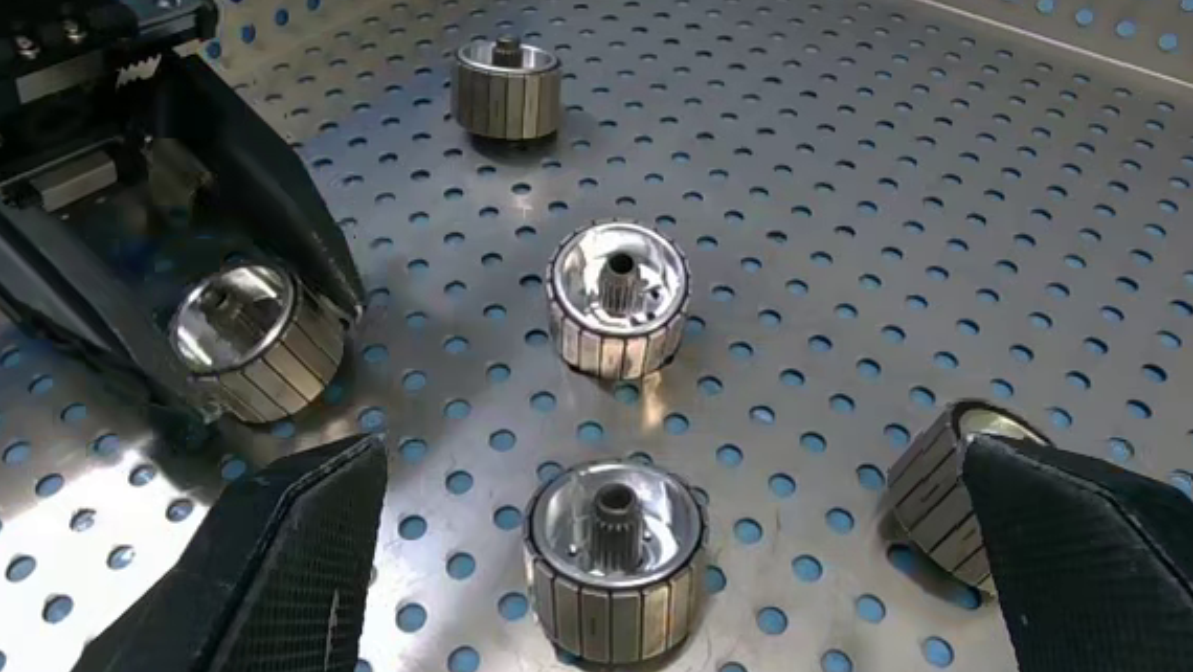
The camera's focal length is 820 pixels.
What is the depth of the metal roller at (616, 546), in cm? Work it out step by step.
Real size ~ 3.9 cm
Opposite edges: (616, 463), (616, 662)
Apparent size = 662 - 463 = 199 px
Distance from the camera = focal length * real size / apparent size = 820 * 3.9 / 199 = 16.1 cm
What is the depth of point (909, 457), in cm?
18.3
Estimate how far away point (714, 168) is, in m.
0.27
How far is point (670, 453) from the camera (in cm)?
20.2
